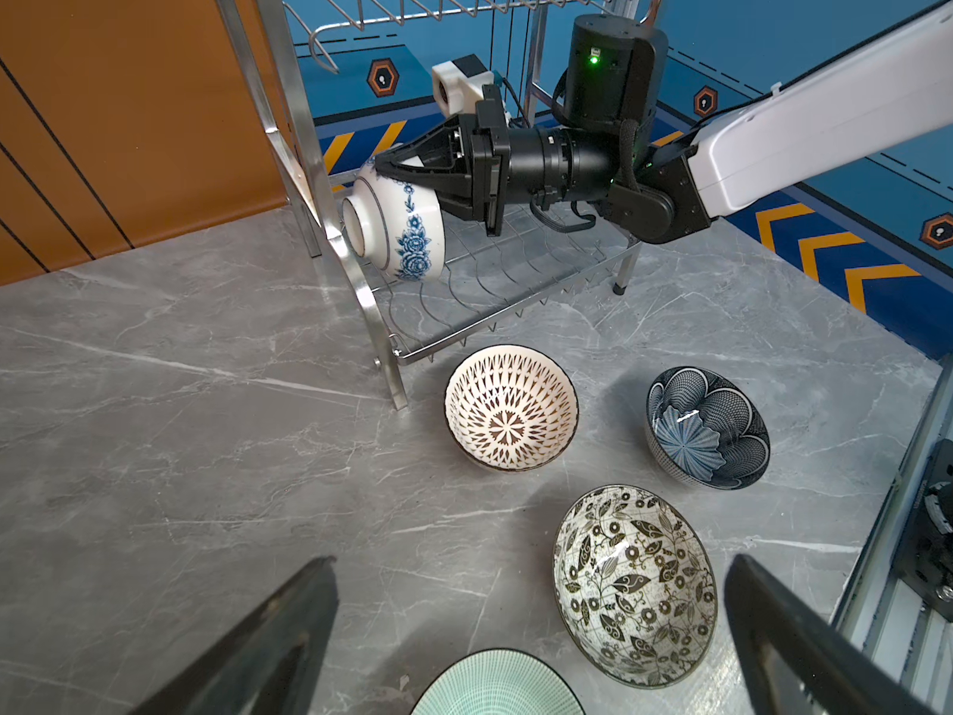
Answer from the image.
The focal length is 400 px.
As seen in the frame, should the blue-floral white bowl at (404, 234) be carried up or down to reach the lattice bowl at (510, 404)?
=> Down.
Is moving left what the blue-floral white bowl at (404, 234) must do to come in line with the stationary gripper?
=> Nope.
In this image, should the gripper shift left or right to widen the gap between itself and the lattice bowl at (510, 404)?
=> Right.
Does forward motion of 46cm put the gripper's fingertips on the near side of the point level with the blue-floral white bowl at (404, 234)?
=> Nope.
